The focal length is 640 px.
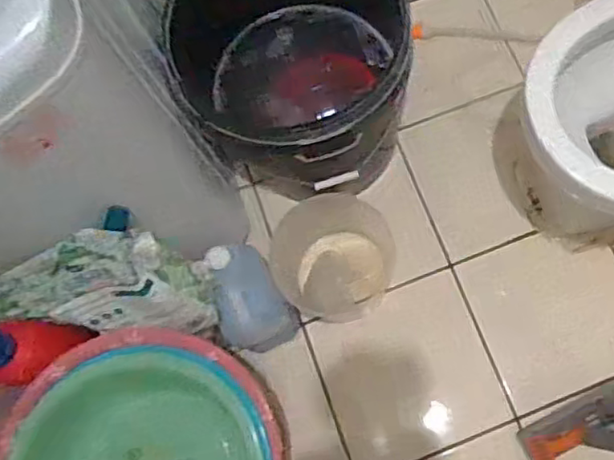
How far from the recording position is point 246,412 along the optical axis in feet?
3.055

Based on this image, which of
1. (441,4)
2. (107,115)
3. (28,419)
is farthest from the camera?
(441,4)

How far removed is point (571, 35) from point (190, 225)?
61.2 centimetres

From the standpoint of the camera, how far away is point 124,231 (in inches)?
33.41

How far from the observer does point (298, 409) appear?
1.228 metres

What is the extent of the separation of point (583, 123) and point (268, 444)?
0.739 metres

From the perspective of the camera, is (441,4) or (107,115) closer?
(107,115)

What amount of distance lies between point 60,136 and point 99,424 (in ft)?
1.753

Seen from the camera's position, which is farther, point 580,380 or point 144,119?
point 580,380

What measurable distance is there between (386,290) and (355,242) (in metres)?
0.111

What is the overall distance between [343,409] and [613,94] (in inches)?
29.67

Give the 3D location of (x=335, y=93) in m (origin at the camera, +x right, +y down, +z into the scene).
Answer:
(0.054, -0.249, 1.170)

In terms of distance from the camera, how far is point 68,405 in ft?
3.299

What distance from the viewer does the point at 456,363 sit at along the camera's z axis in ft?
3.974

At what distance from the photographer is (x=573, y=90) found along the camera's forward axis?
3.454ft

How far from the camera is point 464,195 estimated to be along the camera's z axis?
1308 millimetres

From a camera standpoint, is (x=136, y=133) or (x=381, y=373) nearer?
(x=136, y=133)

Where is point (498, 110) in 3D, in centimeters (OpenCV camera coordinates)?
(39.5, -24.8, 128.3)

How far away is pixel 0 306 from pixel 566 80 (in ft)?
3.038

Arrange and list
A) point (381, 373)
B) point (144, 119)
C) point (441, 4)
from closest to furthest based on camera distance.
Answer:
point (144, 119) → point (381, 373) → point (441, 4)

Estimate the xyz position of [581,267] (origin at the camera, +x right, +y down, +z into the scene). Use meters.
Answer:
(0.544, 0.075, 1.213)

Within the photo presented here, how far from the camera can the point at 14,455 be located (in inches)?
37.68

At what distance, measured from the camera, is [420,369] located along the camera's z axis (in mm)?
1222
